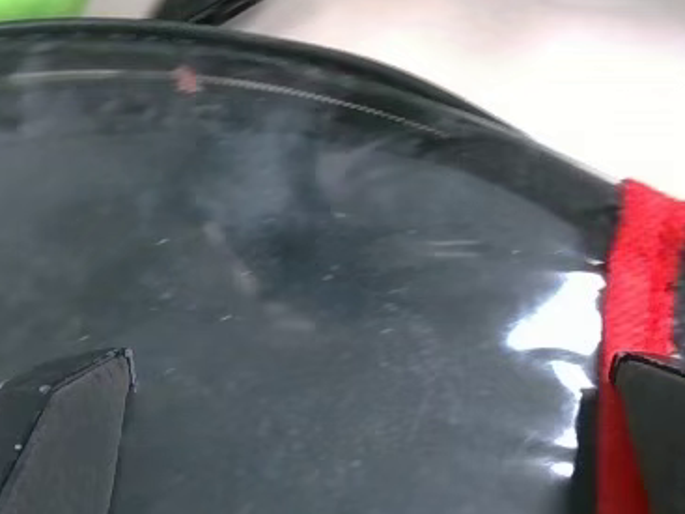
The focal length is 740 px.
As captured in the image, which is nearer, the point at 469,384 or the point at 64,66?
the point at 469,384

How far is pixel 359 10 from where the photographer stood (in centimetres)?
18.9

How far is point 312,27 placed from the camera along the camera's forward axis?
183 mm

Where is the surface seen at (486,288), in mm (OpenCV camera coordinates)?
(23, 5, 120)

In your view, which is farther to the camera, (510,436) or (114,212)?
(114,212)

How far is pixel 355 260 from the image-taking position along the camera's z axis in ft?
0.409

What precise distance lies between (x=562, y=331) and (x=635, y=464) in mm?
23

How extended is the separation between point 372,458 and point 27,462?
0.051 m

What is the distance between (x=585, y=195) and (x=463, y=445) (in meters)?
0.050

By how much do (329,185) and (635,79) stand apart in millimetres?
92

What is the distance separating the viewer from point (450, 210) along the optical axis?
129 mm

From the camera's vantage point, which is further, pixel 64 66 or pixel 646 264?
pixel 64 66

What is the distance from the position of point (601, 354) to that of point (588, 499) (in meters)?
0.023

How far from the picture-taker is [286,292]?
121 millimetres

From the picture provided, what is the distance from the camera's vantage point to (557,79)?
0.591 ft

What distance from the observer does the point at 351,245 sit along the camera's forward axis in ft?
0.415

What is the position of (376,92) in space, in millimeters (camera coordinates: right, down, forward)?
(6, -31, 143)

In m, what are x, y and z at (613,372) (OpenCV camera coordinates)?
(0.039, 0.017, 0.108)

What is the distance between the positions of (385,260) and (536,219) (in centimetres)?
2.7

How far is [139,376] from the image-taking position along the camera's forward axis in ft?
0.363

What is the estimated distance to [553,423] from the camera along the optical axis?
0.351 feet
